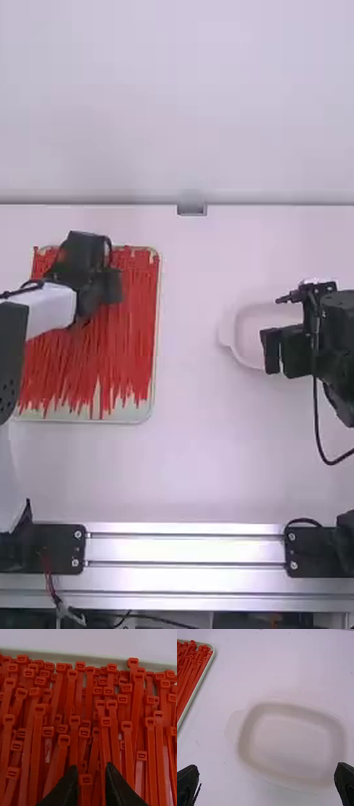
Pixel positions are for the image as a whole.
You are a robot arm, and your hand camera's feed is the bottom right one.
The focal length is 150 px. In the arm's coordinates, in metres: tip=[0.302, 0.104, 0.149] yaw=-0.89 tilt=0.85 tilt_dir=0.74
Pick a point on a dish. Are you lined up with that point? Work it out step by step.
Dish: pixel (291, 740)
Spot straight below the gripper: (274, 776)
Offset right in the picture ≈ 0.035 m
Offset up in the picture ≈ 0.066 m
Picture right, in the arm's axes = (cos(yaw), sin(yaw)) = (cos(-0.89), sin(-0.89)) = (0.629, -0.777)
Picture up, in the arm's axes = (-sin(yaw), cos(yaw)) = (0.777, 0.629)
Move = offset right × picture right + offset up × picture up = 0.035 × (0.629, -0.777) + 0.066 × (0.777, 0.629) = (0.073, 0.014) m
New position = tip + move = (0.302, 0.104) + (0.073, 0.014) = (0.375, 0.118) m
Length of the move = √(0.073² + 0.014²) = 0.074 m
Lined up (within 0.02 m)? 0.074 ≥ 0.02, so no
